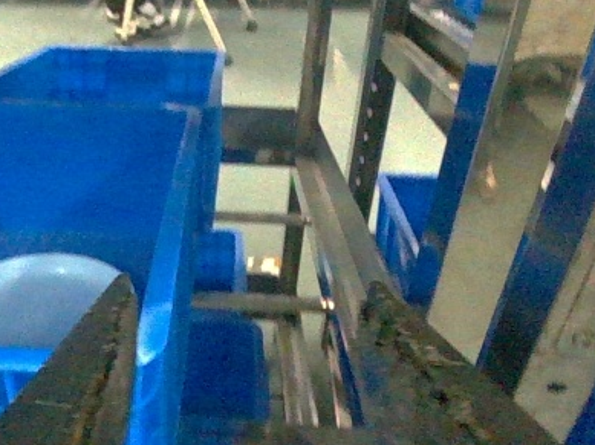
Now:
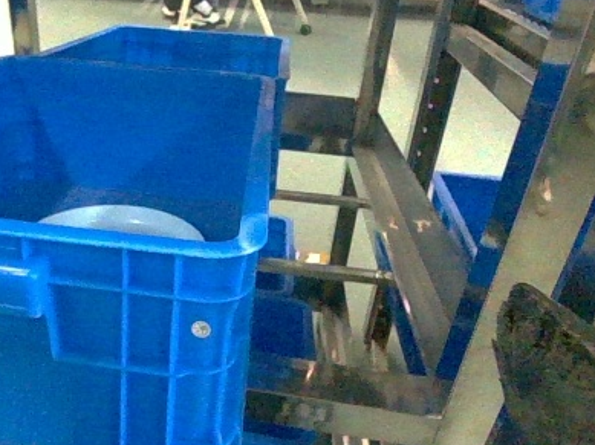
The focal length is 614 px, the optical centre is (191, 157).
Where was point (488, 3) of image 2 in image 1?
[419, 9]
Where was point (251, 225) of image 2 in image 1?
[153, 322]
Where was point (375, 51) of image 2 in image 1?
[313, 54]
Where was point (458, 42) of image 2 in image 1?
[391, 52]
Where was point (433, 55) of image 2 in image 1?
[369, 61]
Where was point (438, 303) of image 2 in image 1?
hidden
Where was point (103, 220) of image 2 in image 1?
[27, 275]
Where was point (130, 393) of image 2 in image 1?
out of view
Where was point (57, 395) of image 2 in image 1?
out of view
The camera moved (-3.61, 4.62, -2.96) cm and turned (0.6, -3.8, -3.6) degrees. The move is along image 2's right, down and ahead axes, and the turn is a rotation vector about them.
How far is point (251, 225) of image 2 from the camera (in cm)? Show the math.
Match in image 1: (153, 322)
Lens distortion: small
Without the rotation = (153, 322) rotated by (-0.6, 3.8, 3.6) degrees = (183, 327)
Parallax in y = 327 - 225 = 102 px
Pixels from centre = 327 - 157 = 170 px
Depth = (focal length * move down - pixels from centre * move ahead) / parallax = (614 * 4.62 - 170 * (-2.96)) / 102 = (2836.68 - (-503.2)) / 102 = 3339.88 / 102 = 32.7 cm
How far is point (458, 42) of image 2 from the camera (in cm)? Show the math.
Match in image 1: (391, 52)
Lens distortion: small
Without the rotation = (391, 52) rotated by (-0.6, 3.8, 3.6) degrees = (443, 70)
Parallax in y = 70 - 42 = 28 px
Pixels from centre = 70 - 157 = -87 px
Depth = (focal length * move down - pixels from centre * move ahead) / parallax = (614 * 4.62 - (-87) * (-2.96)) / 28 = (2836.68 - 257.52) / 28 = 2579.16 / 28 = 92.1 cm
